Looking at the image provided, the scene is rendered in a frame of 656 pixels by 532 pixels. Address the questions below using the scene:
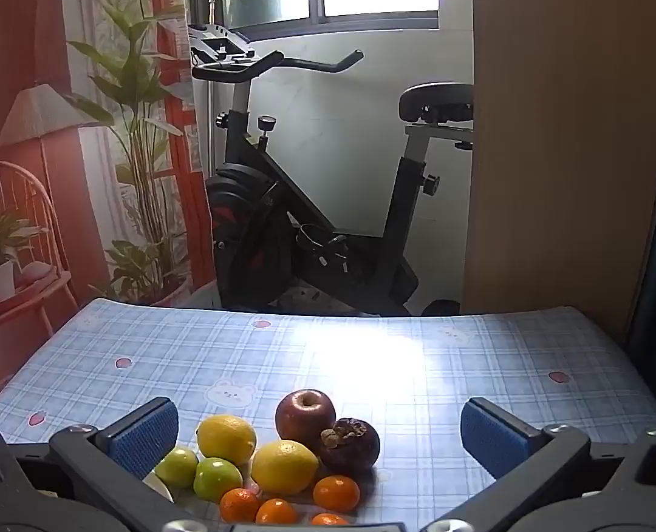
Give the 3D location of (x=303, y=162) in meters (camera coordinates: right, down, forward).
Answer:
(-0.086, -0.369, 1.584)

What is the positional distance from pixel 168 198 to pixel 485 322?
941 millimetres

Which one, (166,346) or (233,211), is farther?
(233,211)

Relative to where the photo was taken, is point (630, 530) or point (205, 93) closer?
point (630, 530)

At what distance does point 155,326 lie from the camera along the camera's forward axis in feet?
2.31

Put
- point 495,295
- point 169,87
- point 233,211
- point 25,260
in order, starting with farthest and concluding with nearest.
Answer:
point 233,211
point 169,87
point 25,260
point 495,295

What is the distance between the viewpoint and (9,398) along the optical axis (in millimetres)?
525

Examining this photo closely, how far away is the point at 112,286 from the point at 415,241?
0.94 meters

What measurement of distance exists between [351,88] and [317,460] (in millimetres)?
1225

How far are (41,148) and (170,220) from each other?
457 mm

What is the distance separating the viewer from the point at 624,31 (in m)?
0.48

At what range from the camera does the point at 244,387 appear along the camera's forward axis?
0.56 meters

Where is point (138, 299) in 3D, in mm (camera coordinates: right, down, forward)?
(-538, 92, 1208)

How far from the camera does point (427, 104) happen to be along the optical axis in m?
0.90

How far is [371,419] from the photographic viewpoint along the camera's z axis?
496 mm

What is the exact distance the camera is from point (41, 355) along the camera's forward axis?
0.62 m

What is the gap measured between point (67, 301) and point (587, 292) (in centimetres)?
114.9

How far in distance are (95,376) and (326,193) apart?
113.3 centimetres

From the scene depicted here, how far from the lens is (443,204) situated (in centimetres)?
137.9

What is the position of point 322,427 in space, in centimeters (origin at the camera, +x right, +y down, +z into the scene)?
(-0.5, 16.3, 43.8)

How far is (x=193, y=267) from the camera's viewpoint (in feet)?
4.50

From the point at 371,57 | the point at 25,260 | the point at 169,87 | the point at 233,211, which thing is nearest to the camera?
the point at 25,260

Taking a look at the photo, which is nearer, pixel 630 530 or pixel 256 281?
pixel 630 530
